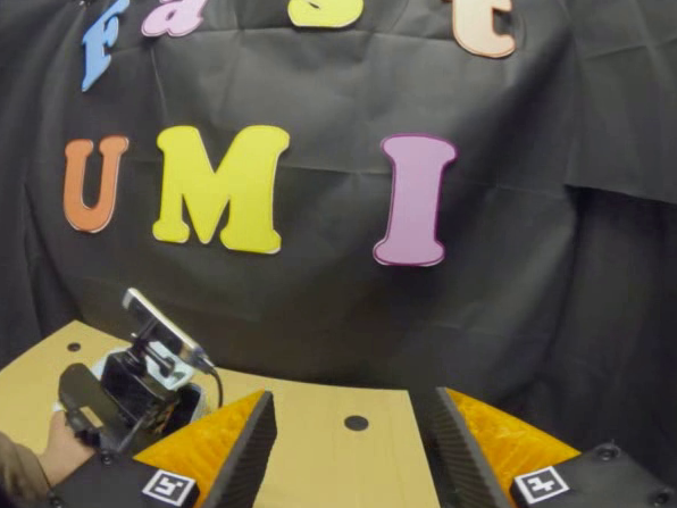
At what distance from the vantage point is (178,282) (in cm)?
88.5

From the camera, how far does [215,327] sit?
89.4cm

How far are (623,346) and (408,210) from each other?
650 millimetres

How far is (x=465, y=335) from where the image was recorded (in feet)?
2.883

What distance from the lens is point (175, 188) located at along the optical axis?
0.828m

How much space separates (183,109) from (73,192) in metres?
0.464

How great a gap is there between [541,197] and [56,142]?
142.4cm

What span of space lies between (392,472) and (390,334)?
376mm

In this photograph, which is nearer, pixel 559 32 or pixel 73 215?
pixel 559 32

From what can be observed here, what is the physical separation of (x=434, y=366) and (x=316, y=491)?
18.85 inches

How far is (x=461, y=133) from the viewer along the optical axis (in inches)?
29.93

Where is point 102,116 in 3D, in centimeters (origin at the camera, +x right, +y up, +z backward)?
(-67.6, 45.7, -84.4)

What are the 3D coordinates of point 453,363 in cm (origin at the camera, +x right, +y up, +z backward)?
(29.8, -31.6, -89.3)

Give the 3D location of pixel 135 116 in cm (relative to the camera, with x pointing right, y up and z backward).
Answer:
(-54.3, 42.5, -83.0)

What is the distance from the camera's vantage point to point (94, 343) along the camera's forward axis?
92.4 centimetres

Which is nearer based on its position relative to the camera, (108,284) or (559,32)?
(559,32)

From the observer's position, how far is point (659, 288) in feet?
1.952

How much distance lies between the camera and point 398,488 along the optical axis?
578 mm

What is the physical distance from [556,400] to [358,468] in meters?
0.639

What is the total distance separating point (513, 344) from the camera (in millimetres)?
886
